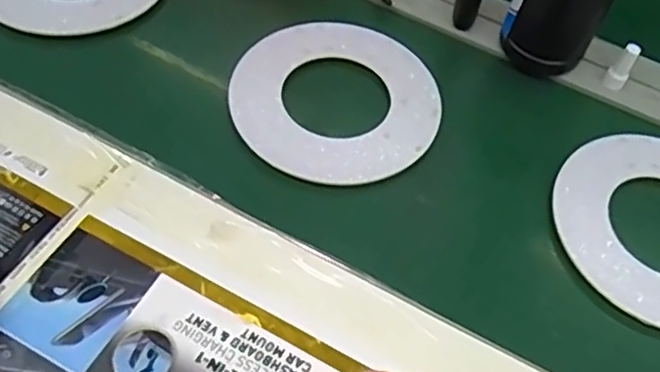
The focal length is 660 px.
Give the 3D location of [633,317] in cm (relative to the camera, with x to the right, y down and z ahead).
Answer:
(24.4, 10.6, 52.5)

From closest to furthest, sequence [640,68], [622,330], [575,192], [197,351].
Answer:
[197,351]
[622,330]
[575,192]
[640,68]

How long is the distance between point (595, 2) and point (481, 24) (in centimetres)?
13.3

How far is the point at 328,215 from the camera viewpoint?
559 millimetres

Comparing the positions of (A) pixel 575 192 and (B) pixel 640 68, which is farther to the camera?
(B) pixel 640 68

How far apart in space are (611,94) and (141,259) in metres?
0.481

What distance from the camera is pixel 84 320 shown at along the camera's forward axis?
0.480 m

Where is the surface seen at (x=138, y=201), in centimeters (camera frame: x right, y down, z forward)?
(-15.5, 1.2, 53.7)

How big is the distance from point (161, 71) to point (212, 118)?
0.076 meters

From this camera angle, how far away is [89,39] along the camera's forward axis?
0.654 meters

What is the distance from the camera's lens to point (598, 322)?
526mm

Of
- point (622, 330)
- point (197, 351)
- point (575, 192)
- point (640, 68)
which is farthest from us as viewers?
point (640, 68)

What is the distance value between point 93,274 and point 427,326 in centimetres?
25.0

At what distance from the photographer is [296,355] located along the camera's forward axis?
475 mm

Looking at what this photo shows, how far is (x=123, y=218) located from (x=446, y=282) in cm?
26.5

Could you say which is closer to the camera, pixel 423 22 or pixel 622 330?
pixel 622 330

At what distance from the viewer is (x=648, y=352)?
0.513 metres

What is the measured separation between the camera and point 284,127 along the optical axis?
58.3 cm

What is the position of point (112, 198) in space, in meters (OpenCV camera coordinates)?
(-0.176, 0.010, 0.537)

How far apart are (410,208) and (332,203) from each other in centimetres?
6.7

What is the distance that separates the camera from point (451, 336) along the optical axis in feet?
1.586

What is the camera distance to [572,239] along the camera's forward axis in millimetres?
554
